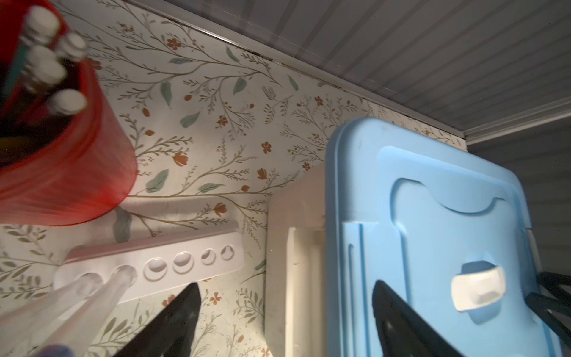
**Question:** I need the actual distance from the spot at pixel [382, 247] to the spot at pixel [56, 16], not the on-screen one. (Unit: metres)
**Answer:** 0.185

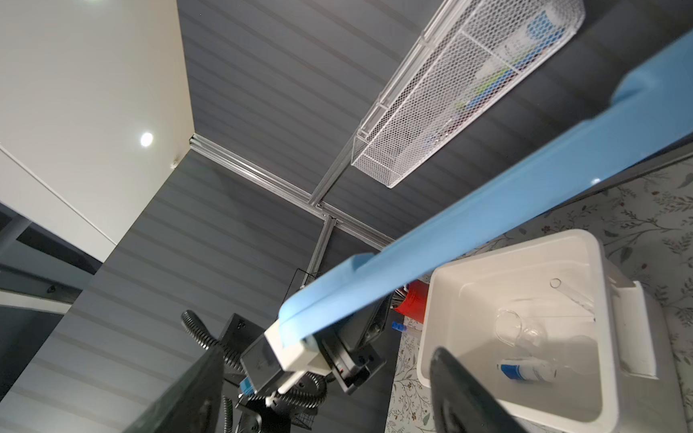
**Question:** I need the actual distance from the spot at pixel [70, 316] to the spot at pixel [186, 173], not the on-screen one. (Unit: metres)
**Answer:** 0.466

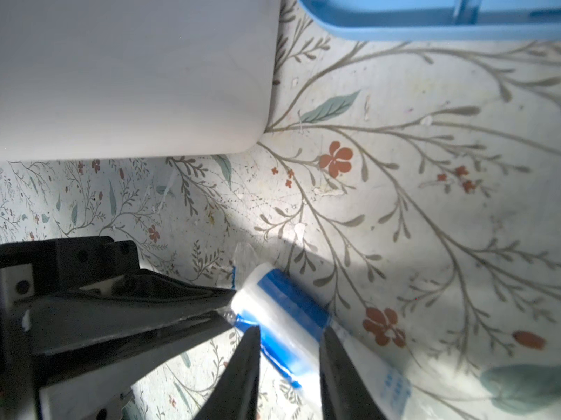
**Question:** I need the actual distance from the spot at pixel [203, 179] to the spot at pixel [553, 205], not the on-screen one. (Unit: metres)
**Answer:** 0.166

